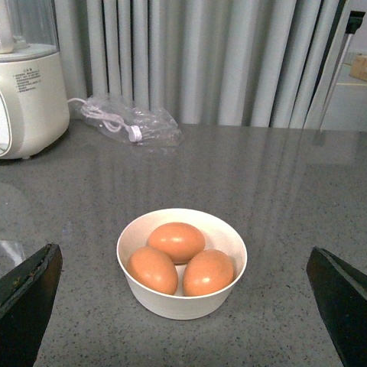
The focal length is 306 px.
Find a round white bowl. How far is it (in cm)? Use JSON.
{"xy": [177, 308], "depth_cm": 24.7}
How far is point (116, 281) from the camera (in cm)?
30.2
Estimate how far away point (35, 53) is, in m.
0.47
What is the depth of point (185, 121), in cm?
73.7
